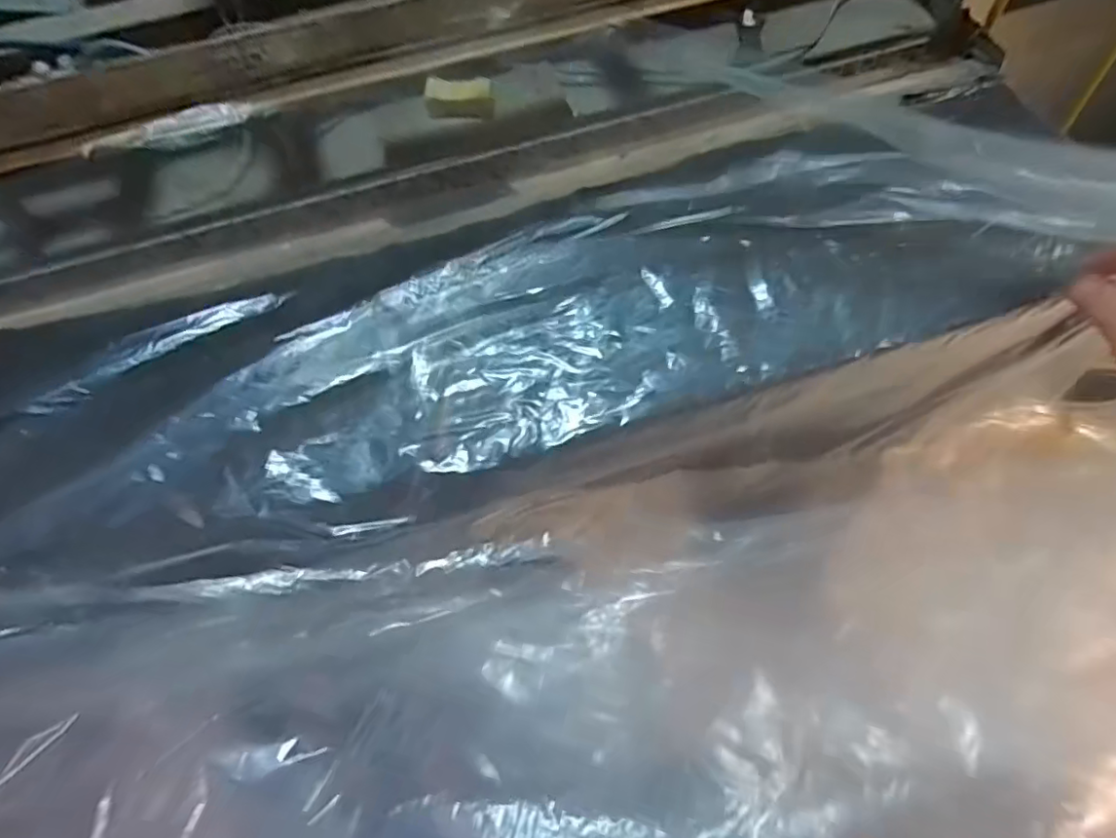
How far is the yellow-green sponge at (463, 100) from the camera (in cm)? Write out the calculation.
Endpoints: (423, 98), (494, 99)
Actual span: about 5.5 cm
Apparent span = sqrt((494 - 423)^2 + (99 - 98)^2) = 71 px
Focal length: about 580 px
Depth = focal length * actual span / apparent span = 580 * 5.5 / 71 = 44.9 cm
